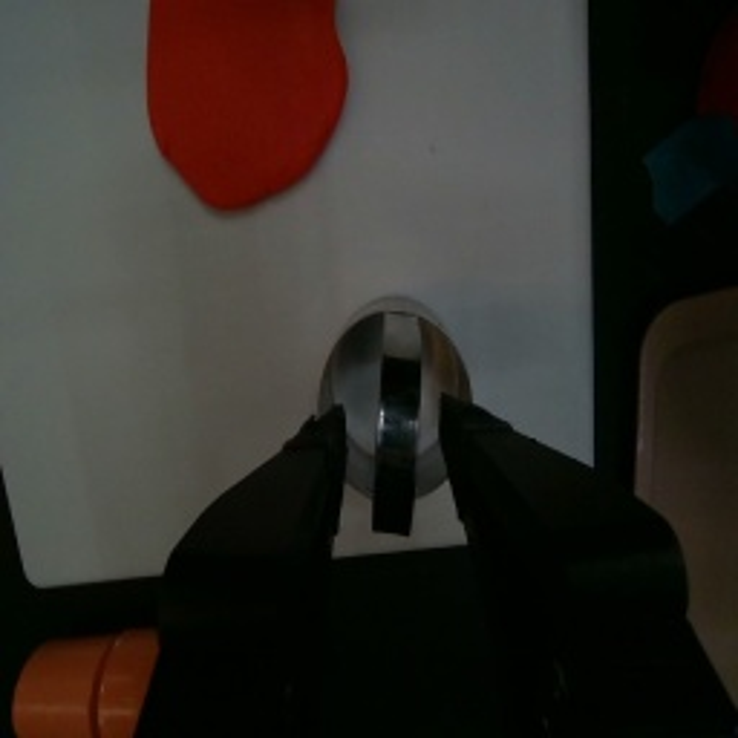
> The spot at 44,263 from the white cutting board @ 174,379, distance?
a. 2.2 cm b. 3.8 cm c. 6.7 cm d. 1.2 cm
c
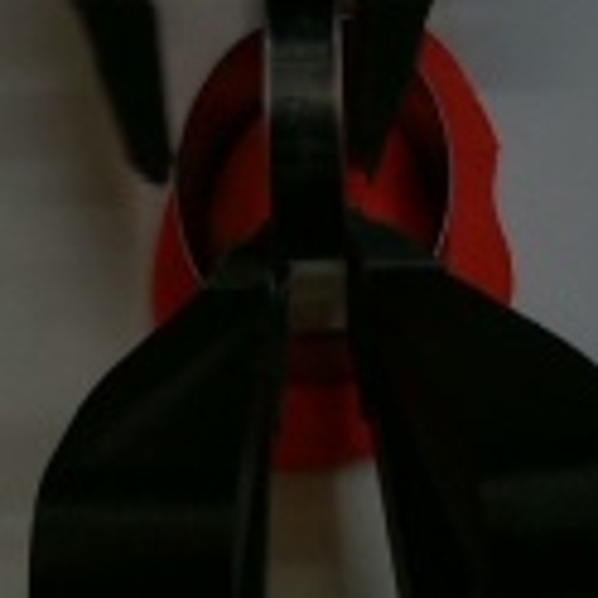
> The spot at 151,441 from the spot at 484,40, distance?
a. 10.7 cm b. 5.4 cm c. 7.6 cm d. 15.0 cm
d
